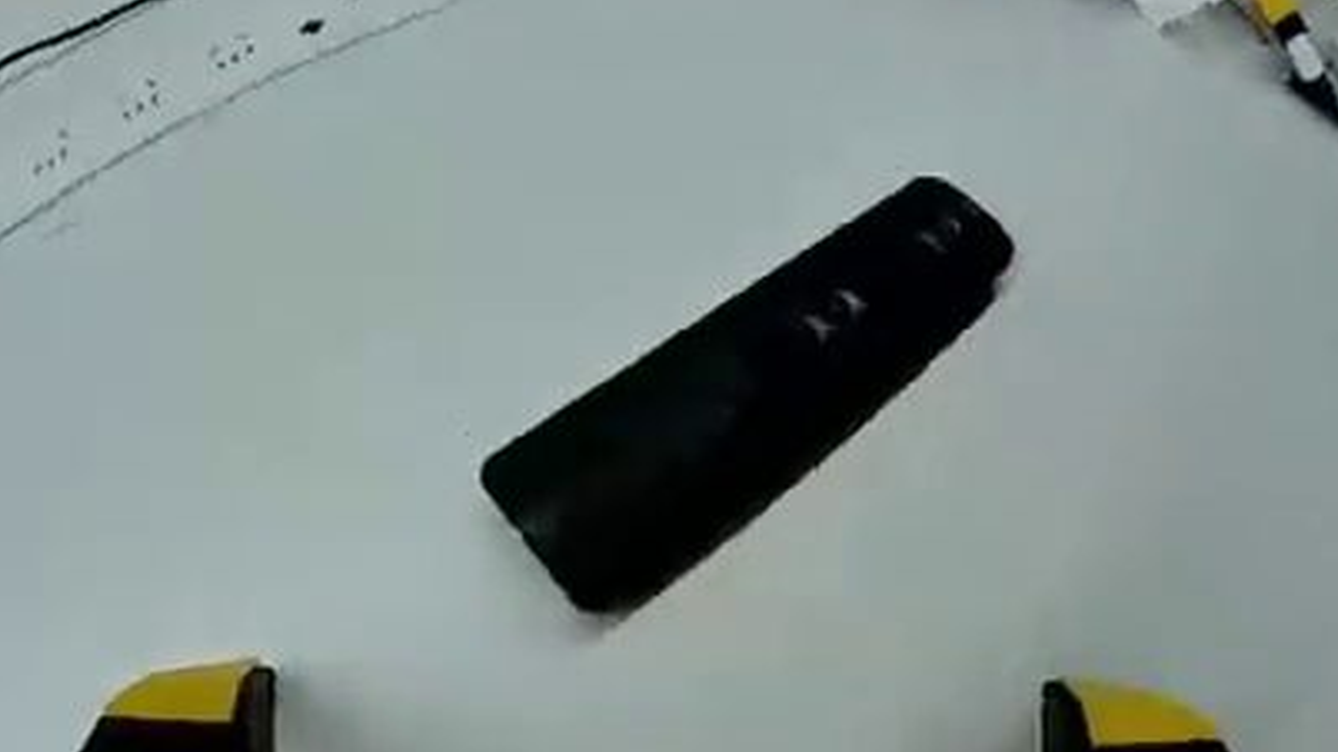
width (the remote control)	43mm.
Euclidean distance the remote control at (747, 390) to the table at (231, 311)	134mm.
